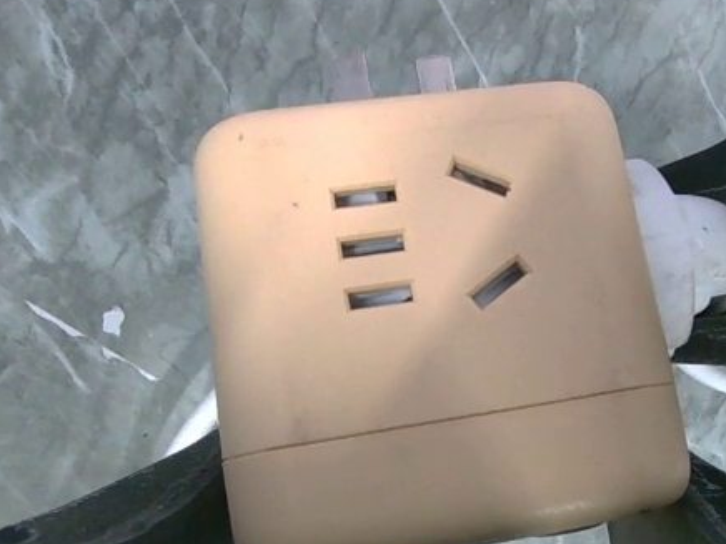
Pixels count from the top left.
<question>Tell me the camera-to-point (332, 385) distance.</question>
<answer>8.3 cm.</answer>
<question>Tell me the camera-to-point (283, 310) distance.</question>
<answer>8.6 cm.</answer>
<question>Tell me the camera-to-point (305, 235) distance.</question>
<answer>8.9 cm.</answer>
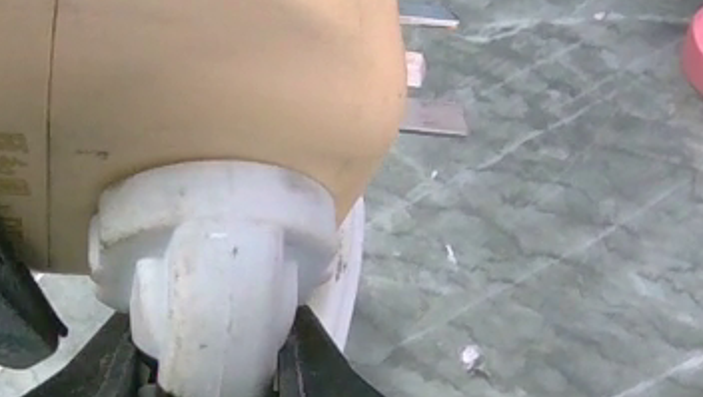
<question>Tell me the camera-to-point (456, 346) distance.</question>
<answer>24.0 cm.</answer>
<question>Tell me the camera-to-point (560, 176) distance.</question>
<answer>25.3 cm.</answer>
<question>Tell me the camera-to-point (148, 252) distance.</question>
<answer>10.9 cm.</answer>
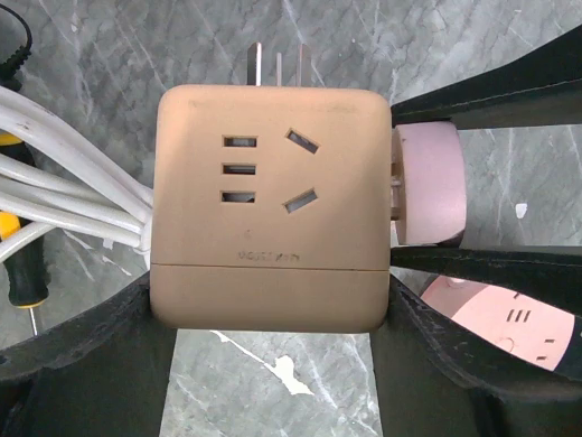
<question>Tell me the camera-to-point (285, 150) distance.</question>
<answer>11.3 cm.</answer>
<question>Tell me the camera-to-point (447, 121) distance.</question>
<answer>13.0 cm.</answer>
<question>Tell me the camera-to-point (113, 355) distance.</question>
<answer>8.9 cm.</answer>
